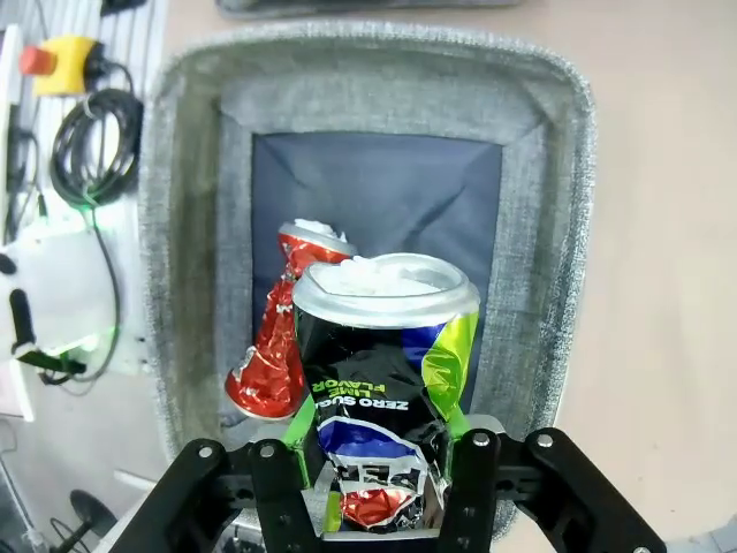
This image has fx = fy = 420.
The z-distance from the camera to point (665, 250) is 245mm.
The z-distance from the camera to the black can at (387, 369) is 110mm.
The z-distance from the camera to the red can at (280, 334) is 241mm.
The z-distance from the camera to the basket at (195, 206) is 242mm.
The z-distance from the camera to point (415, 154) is 246mm.
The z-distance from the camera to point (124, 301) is 450mm.
